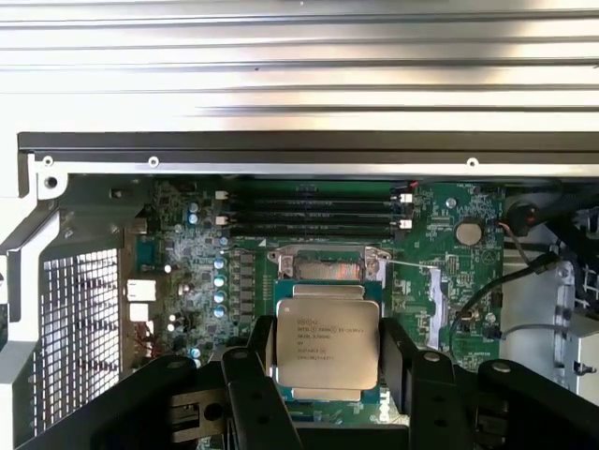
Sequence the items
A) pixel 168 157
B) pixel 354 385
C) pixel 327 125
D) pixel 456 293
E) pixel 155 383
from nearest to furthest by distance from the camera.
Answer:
pixel 155 383, pixel 354 385, pixel 168 157, pixel 456 293, pixel 327 125

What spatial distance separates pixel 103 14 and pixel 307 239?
28.2 centimetres

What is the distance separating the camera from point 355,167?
15.6 cm

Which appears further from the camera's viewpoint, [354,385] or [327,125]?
[327,125]

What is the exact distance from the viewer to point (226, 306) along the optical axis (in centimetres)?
31.8

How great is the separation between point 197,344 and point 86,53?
0.941 ft

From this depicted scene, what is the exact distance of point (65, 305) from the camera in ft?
0.700

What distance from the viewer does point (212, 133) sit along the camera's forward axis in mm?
159

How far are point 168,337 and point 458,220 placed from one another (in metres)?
0.264

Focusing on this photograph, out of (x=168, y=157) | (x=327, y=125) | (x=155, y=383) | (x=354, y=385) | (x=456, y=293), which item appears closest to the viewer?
(x=155, y=383)

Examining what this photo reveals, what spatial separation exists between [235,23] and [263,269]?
221 millimetres

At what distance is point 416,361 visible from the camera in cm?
10.1

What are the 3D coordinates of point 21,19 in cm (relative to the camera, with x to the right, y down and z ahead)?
(-26.2, -19.8, 34.4)

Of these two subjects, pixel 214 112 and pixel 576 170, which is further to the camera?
pixel 214 112

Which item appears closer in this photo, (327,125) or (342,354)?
(342,354)

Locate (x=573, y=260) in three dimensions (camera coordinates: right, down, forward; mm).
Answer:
(226, 25, 300)

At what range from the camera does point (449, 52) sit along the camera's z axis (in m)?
0.317

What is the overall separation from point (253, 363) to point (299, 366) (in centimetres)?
4.5

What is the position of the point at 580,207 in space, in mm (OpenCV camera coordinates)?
(228, -17, 295)

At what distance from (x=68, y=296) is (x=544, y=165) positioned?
258mm

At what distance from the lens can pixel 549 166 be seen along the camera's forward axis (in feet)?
0.496

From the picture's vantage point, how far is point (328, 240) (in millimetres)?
309

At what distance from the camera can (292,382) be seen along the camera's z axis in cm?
13.9
